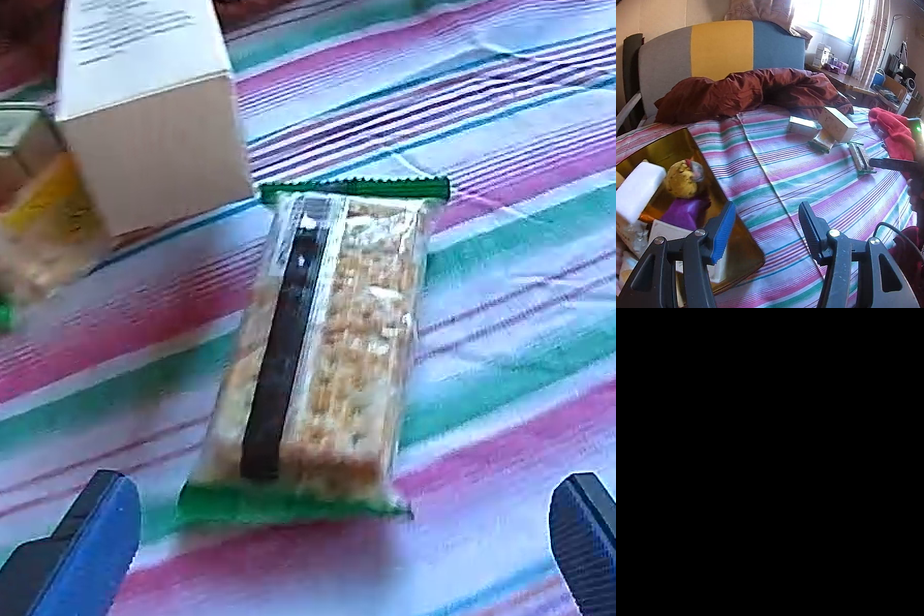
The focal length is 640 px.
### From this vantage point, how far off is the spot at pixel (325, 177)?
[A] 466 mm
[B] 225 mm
B

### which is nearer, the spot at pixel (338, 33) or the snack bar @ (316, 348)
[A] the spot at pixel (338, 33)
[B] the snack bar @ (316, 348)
B

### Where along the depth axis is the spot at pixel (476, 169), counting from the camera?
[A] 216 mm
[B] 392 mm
A

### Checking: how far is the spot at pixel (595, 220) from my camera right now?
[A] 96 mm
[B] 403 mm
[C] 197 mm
C

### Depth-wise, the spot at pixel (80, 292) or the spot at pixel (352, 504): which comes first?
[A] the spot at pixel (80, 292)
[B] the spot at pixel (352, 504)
B

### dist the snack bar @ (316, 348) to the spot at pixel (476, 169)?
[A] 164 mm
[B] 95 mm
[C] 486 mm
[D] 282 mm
B

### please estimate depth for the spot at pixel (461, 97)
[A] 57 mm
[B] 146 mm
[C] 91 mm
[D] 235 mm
D

